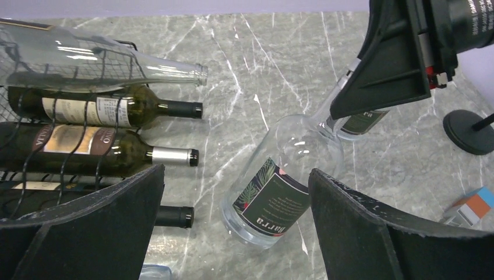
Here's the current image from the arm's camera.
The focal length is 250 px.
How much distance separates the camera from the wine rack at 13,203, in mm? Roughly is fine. 304
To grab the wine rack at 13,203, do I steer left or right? left
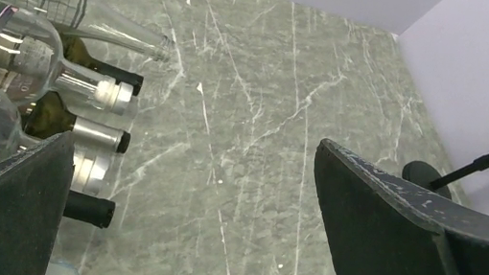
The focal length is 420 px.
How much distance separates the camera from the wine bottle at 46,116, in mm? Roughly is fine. 469
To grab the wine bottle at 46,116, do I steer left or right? left
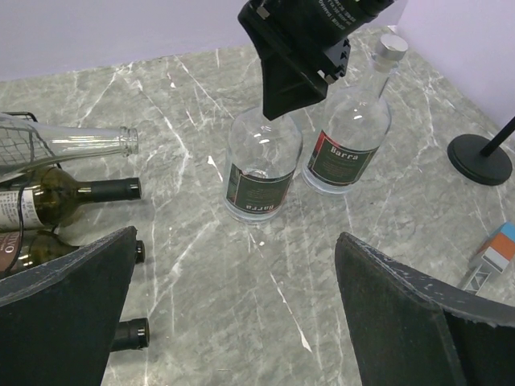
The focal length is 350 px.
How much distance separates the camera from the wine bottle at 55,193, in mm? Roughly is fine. 413
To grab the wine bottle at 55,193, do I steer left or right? left
